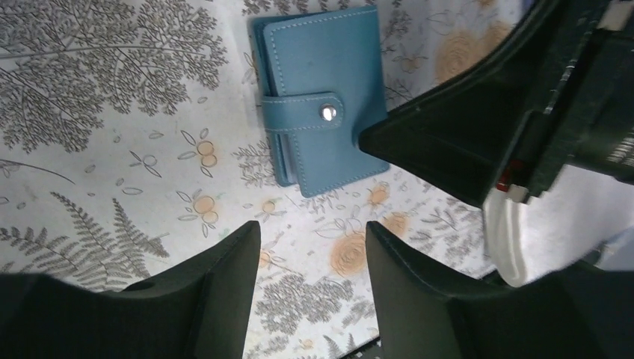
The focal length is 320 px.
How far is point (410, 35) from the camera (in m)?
0.224
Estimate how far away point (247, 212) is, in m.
0.219
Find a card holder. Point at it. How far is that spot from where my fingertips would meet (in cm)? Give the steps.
Where the fingertips would meet: pixel (313, 223), depth: about 14.9 cm
Card holder: pixel (321, 90), depth: about 19.1 cm
Forward = object depth - fingertip depth = 19.1 - 14.9 = 4.2 cm
Right of the fingertips: about 0.4 cm
Down from the fingertips: about -7.4 cm
Total distance = sqrt(forward^2 + right^2 + down^2) = sqrt(4.2^2 + 0.4^2 + (-7.4)^2) = 8.5 cm
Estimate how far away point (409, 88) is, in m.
0.238
